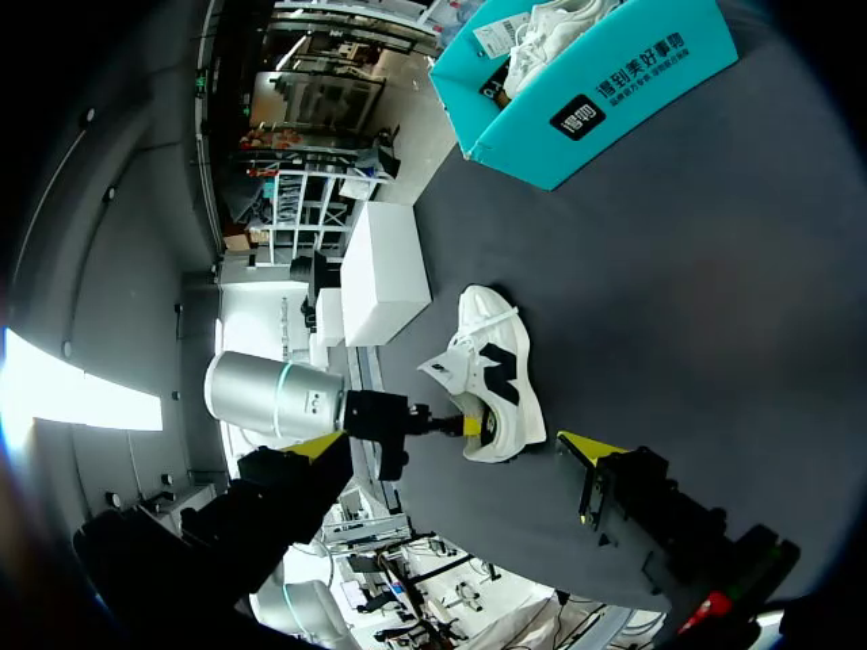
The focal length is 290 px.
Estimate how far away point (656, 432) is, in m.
0.257
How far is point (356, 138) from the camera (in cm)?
293.4
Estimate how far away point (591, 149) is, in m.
0.281
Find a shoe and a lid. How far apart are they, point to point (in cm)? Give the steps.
Shoe: at (504, 406), depth ≈ 38.7 cm
Lid: at (385, 271), depth ≈ 64.1 cm
Difference across the image ≈ 33.9 cm
Depth difference = 64.1 - 38.7 = 25.4 cm
Straight-line distance = sqrt(difference across the image^2 + depth difference^2) = sqrt(33.9^2 + 25.4^2) = 42.4 cm
